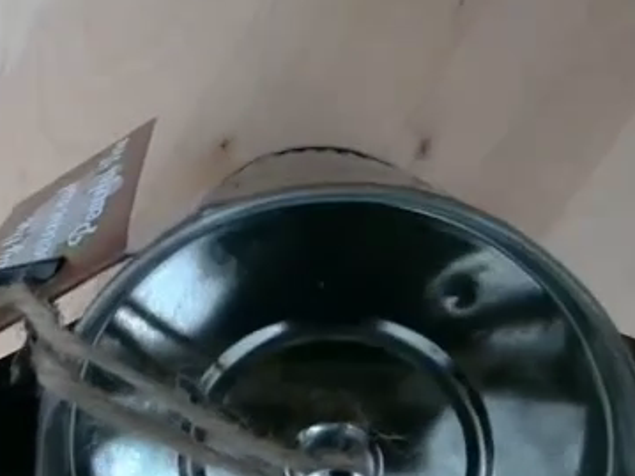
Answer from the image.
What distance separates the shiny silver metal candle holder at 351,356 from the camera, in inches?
The camera is 3.0 in from the shiny silver metal candle holder at 351,356.

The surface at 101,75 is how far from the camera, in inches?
5.6 in or so.

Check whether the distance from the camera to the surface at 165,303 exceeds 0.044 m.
yes

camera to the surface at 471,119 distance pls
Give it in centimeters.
14.8 cm from the camera.

